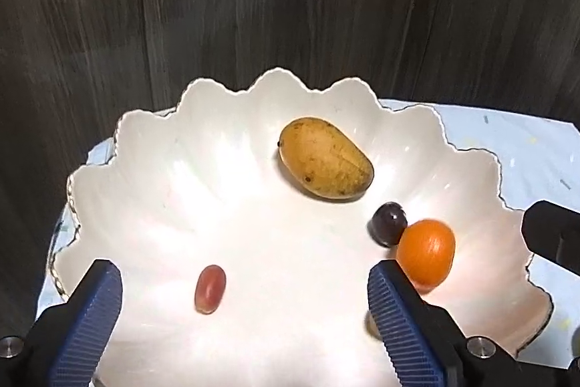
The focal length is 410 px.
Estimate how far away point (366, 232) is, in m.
0.281
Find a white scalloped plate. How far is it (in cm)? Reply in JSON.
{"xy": [183, 172], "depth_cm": 28.8}
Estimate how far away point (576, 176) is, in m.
0.333
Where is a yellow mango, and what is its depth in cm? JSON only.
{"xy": [325, 157], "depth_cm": 28.5}
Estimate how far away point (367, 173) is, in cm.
29.1
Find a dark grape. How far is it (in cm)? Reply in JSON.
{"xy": [388, 222], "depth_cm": 26.3}
